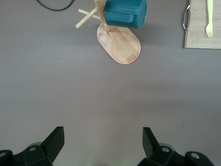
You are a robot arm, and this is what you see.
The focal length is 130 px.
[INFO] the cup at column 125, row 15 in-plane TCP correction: Right 44 mm, up 221 mm.
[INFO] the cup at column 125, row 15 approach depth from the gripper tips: 190 mm.
